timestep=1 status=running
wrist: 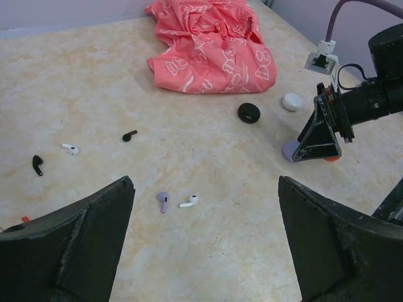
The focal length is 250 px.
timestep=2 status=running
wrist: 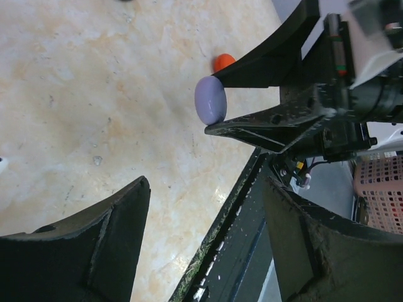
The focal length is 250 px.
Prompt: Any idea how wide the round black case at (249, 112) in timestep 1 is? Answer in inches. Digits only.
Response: 1.9

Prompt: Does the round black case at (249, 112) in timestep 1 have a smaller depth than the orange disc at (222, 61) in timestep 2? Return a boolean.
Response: False

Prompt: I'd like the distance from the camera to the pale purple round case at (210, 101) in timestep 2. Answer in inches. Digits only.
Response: 8.9

